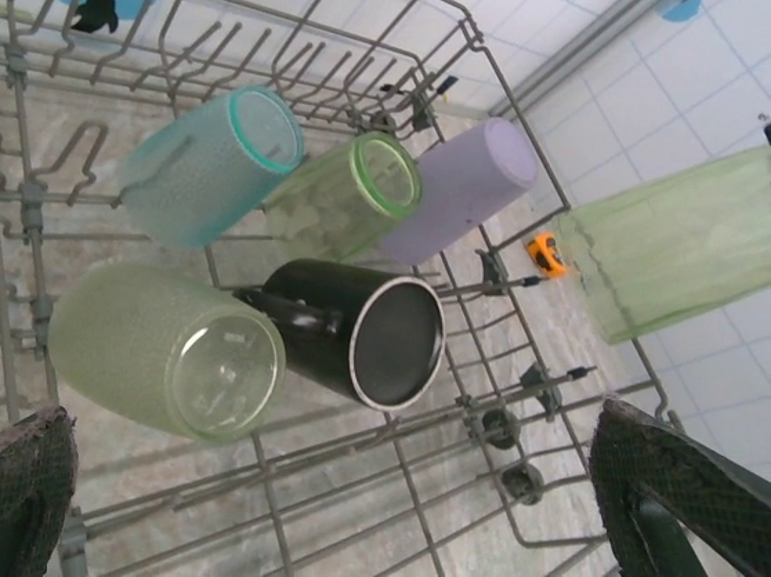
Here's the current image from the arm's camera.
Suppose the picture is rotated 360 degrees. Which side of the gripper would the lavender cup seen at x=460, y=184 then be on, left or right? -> right
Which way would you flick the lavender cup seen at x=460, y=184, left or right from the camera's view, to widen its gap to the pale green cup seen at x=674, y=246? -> left
